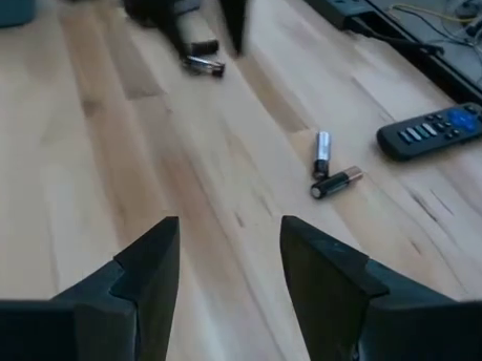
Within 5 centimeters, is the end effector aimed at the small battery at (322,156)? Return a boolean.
false
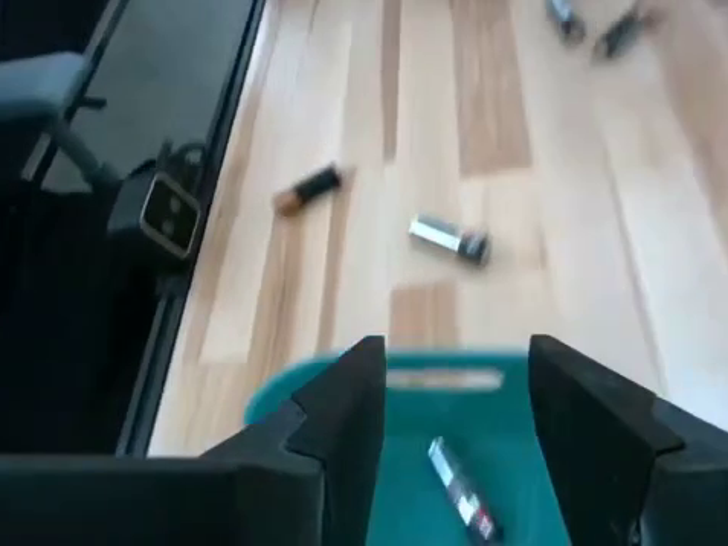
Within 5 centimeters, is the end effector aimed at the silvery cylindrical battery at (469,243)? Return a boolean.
true
